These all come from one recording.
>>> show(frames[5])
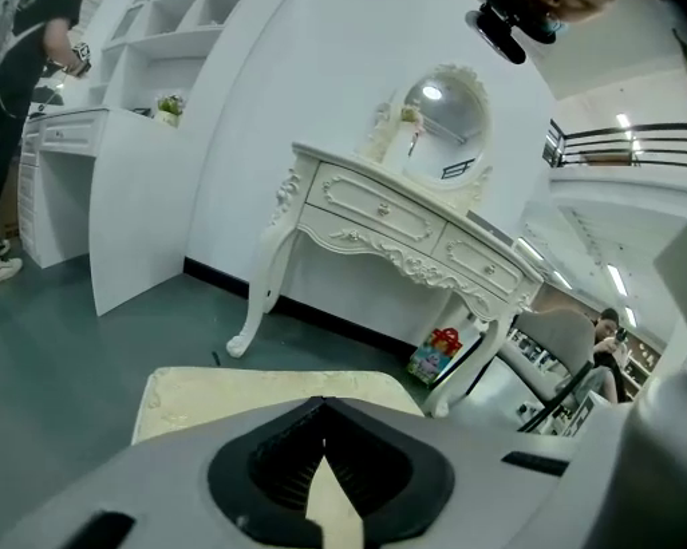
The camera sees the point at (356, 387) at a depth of twenty-four centimetres.
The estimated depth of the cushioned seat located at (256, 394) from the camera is seventeen centimetres.
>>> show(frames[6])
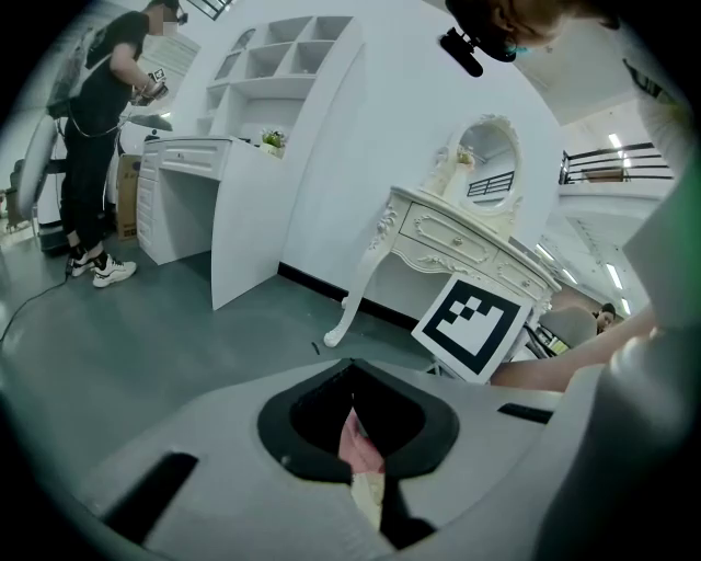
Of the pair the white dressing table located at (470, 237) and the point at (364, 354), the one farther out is the point at (364, 354).
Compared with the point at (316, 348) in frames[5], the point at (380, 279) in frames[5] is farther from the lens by fifteen centimetres.
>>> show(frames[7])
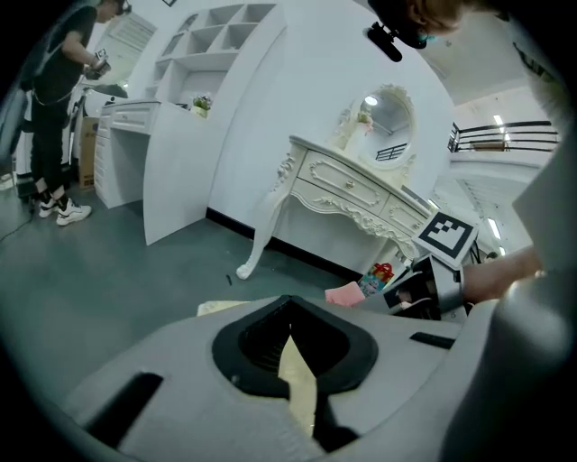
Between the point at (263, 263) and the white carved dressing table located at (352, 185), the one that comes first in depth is the white carved dressing table located at (352, 185).
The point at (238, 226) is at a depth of one hundred twelve centimetres.
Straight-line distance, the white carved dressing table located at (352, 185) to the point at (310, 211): fifty-four centimetres.
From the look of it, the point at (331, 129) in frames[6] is eighty-three centimetres from the camera.
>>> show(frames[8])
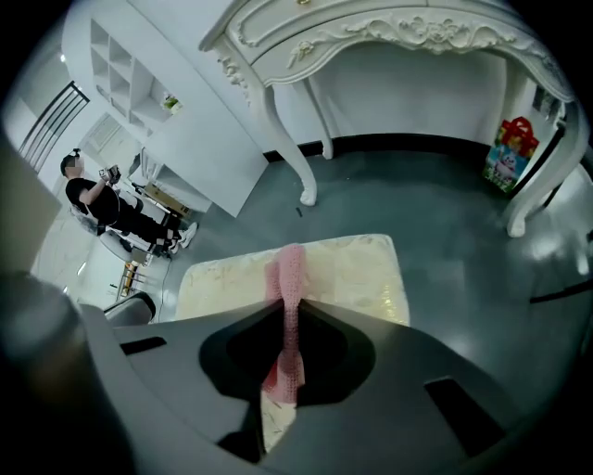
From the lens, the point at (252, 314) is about seven centimetres away.
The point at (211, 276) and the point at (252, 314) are fourteen centimetres apart.
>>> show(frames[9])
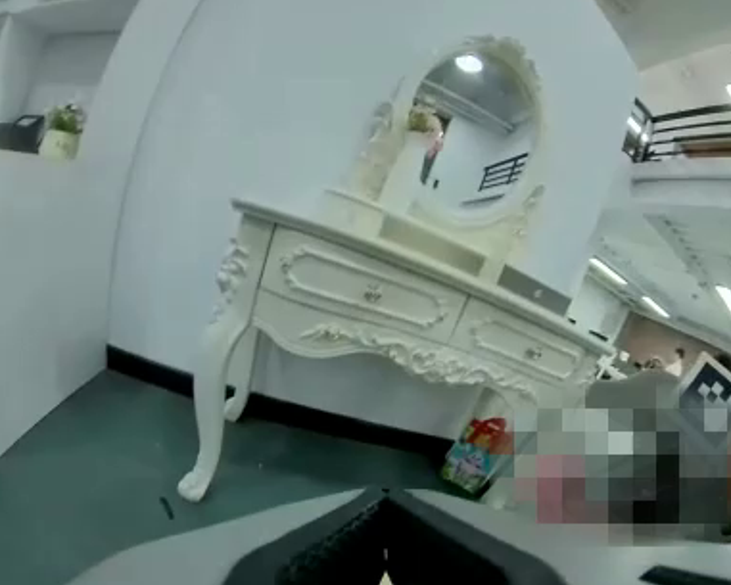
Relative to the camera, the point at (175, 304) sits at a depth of ninety-five centimetres.
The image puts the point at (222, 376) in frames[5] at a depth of seventeen centimetres.
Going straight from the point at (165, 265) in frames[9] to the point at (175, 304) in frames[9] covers fourteen centimetres.
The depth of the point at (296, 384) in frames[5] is twenty centimetres.
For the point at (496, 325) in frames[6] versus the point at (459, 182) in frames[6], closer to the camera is the point at (496, 325) in frames[6].
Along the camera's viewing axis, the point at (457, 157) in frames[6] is seventy centimetres out.
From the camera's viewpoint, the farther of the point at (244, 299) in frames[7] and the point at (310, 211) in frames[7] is the point at (310, 211) in frames[7].
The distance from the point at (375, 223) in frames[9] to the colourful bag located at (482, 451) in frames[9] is eighty-nine centimetres.
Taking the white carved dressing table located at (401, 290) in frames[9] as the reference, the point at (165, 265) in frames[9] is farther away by thirty-six centimetres.
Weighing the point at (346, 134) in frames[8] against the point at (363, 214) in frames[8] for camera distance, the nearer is the point at (363, 214) in frames[8].
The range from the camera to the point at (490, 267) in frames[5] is sixty centimetres.
